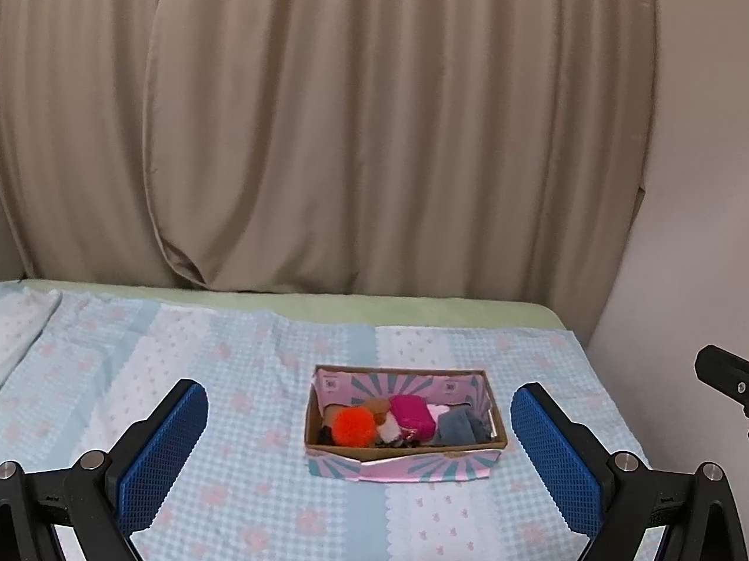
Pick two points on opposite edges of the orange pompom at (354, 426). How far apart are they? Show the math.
Actual span ≈ 7.2 cm
Edges: (331, 426), (376, 426)
Span in the image = 376 - 331 = 45 px
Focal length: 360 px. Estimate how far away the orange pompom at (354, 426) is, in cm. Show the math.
Distance from the camera = focal length × actual span / span in the image = 360 × 7.2 / 45 = 57.6 cm
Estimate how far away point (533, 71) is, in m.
0.748
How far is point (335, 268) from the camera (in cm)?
102.2
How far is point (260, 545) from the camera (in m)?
0.425
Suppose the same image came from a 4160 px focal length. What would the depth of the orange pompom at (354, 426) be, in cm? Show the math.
Distance from the camera = focal length × actual span / span in the image = 4160 × 7.2 / 45 = 665.6 cm
